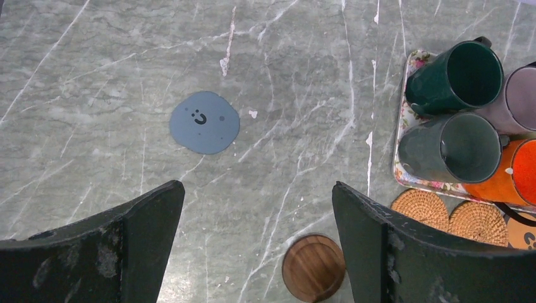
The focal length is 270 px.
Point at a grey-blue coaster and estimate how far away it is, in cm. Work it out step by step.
Location: (205, 119)
Edge pixels: (182, 102), (227, 146)
Size in pixels = √((227 - 182)² + (146 - 102)²) = 63 px
Physical size ≈ 8.3 cm
Depth = focal length × physical size / size in pixels = 270 × 8.3 / 63 = 35.6 cm
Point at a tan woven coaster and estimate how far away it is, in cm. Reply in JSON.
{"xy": [419, 204], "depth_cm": 40.9}
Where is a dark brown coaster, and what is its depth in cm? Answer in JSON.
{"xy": [313, 266], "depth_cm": 37.2}
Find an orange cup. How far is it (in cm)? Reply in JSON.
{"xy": [509, 187], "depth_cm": 34.9}
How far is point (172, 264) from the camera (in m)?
0.344
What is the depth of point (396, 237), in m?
0.076
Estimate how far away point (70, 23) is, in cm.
34.6
